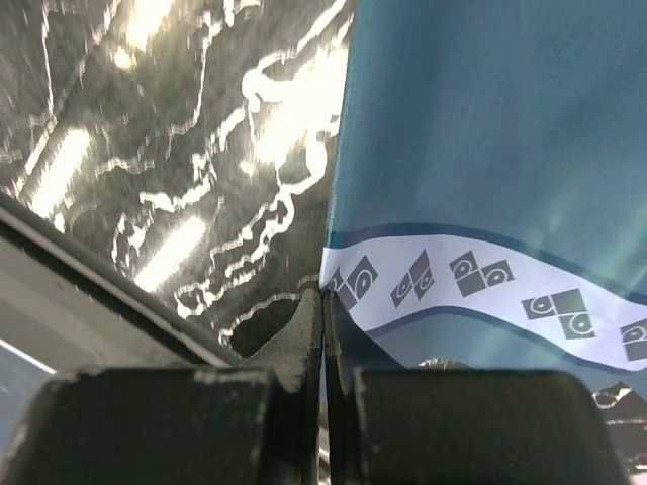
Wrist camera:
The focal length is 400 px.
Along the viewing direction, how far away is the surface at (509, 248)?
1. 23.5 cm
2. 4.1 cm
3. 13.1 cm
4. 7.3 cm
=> 1
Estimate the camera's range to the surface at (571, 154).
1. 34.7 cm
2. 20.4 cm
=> 2
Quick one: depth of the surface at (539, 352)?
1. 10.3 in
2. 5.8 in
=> 1
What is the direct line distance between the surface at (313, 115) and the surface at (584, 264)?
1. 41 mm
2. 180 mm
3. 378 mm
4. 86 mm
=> 2
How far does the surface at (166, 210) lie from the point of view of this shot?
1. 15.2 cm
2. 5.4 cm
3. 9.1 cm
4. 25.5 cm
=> 4
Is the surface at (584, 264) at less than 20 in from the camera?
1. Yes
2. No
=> 1
